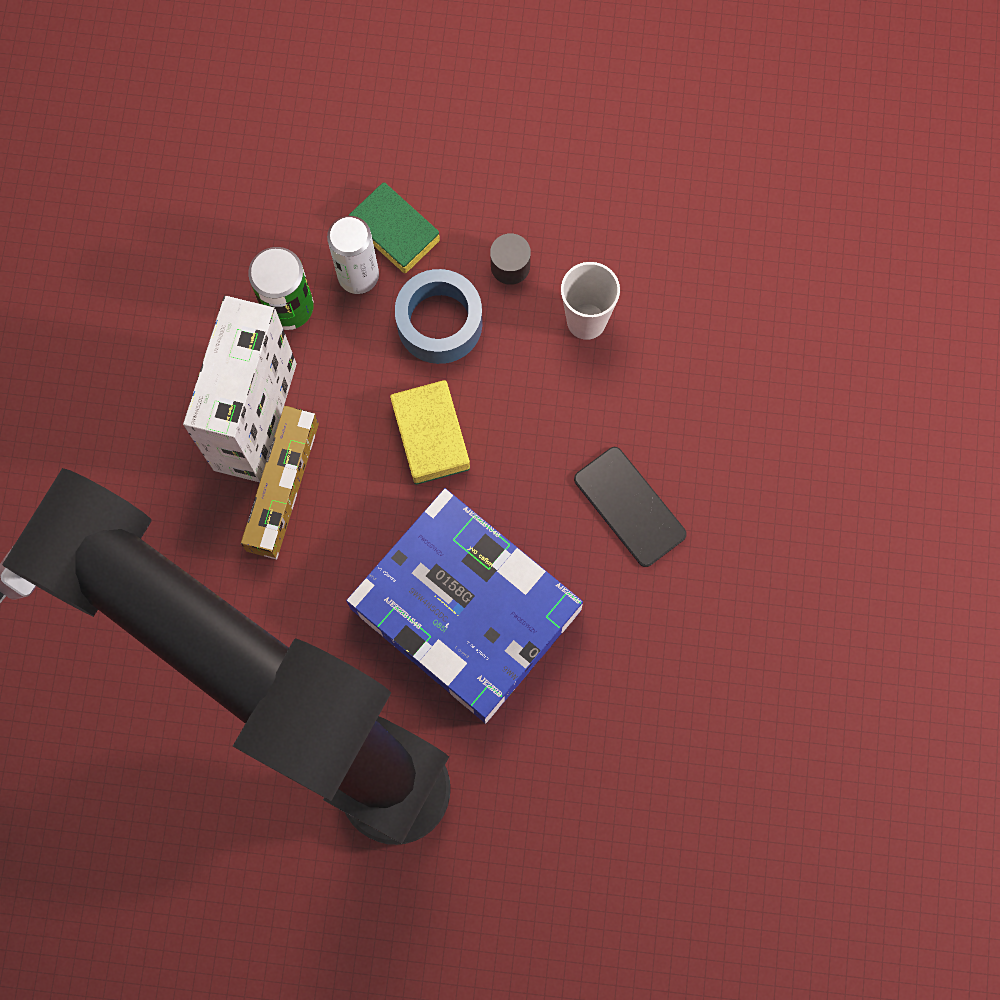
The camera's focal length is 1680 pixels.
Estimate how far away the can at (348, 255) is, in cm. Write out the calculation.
True size ≈ 5.0 cm
Edge pixels: (333, 259), (373, 250)
Apparent size = √((373 - 333)² + (259 - 250)²) = 41 px
Distance = focal length · true size / apparent size = 1680 · 5.0 / 41 = 204.9 cm
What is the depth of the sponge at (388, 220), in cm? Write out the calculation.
True size ≈ 10.8 cm
Edge pixels: (366, 198), (423, 255)
Apparent size = √((423 - 366)² + (255 - 198)²) = 81 px
Distance = focal length · true size / apparent size = 1680 · 10.8 / 81 = 224.0 cm
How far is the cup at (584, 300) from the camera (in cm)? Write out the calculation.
True size ≈ 9.6 cm
Edge pixels: (570, 331), (602, 264)
Apparent size = √((602 - 570)² + (331 - 264)²) = 74 px
Distance = focal length · true size / apparent size = 1680 · 9.6 / 74 = 217.9 cm
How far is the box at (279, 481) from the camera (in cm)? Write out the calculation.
True size ≈ 18.4 cm
Edge pixels: (258, 553), (302, 410)
Apparent size = √((302 - 258)² + (553 - 410)²) = 150 px
Distance = focal length · true size / apparent size = 1680 · 18.4 / 150 = 206.1 cm
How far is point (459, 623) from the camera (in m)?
1.99
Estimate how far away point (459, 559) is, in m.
2.01
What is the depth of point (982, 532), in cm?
207.5
